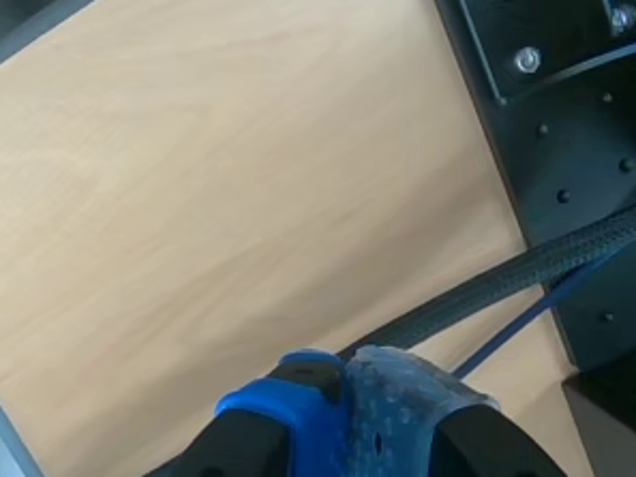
(1) What's the z-distance of the surface at (x=5, y=401) from the camera? Report lengths in cm. Number only.
Solution: 34.7
(2) how far is the surface at (x=185, y=324) from the surface at (x=562, y=50) in real life
Report lengths in cm. Number only.
Solution: 18.8
(3) What depth does the camera see the surface at (x=230, y=45) at? Report lengths in cm. Number only.
Solution: 34.4
(4) How far is the surface at (x=223, y=296) away from the surface at (x=97, y=31)? Report lengths in cm. Number only.
Solution: 11.6
(5) What's the depth of the surface at (x=236, y=279) in this frame? Report lengths in cm. Number only.
Solution: 35.8
